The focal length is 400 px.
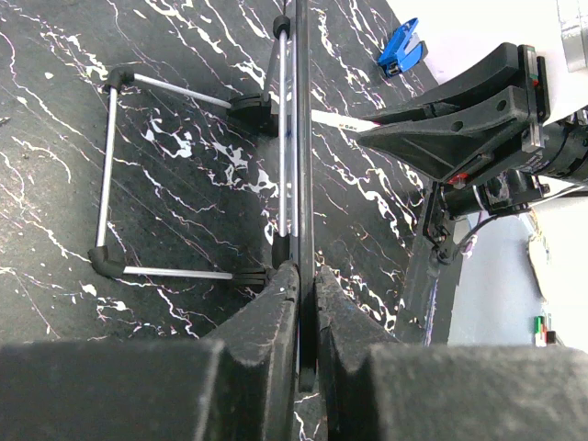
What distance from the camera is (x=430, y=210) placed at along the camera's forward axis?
588 millimetres

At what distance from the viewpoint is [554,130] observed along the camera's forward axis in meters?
0.27

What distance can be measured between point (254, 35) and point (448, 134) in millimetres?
250

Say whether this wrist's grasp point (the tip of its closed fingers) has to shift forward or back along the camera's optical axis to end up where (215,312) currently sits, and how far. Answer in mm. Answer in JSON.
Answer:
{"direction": "forward", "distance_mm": 166}

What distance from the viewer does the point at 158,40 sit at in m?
0.34

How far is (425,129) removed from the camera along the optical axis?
0.29m

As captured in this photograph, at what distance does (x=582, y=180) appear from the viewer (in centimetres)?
29.8

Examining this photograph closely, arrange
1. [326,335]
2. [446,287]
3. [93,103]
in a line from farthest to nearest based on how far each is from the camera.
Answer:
[446,287]
[93,103]
[326,335]

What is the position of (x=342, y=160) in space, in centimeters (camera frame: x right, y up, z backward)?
(5.9, 7.2, -47.7)

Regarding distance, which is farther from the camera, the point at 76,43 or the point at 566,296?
the point at 566,296

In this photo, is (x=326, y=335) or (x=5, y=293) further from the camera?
(x=5, y=293)

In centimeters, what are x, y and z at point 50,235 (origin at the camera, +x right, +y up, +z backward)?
(-15.1, -1.0, -25.1)

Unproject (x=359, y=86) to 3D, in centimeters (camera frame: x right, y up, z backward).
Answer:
(9.1, 18.4, -54.6)

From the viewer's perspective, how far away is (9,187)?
0.24 meters

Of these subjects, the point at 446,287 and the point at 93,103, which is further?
the point at 446,287

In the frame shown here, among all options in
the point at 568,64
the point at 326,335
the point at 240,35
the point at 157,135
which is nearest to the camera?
the point at 326,335

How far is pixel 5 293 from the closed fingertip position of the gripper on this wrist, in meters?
0.19

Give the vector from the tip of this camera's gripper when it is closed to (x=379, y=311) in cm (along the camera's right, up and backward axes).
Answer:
(9.7, -8.8, -31.1)

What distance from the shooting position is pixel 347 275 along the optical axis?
1.431 feet

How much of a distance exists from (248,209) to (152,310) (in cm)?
12.4

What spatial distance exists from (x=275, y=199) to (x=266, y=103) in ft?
0.29

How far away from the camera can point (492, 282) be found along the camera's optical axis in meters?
0.72

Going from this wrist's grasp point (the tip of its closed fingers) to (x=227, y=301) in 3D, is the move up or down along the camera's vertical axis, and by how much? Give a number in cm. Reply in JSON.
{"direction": "down", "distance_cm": 4.7}

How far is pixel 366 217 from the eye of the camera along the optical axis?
0.48 m

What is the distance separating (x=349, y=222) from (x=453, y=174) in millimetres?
164

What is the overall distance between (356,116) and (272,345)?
48.8 centimetres

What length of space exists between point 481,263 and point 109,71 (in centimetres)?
64.9
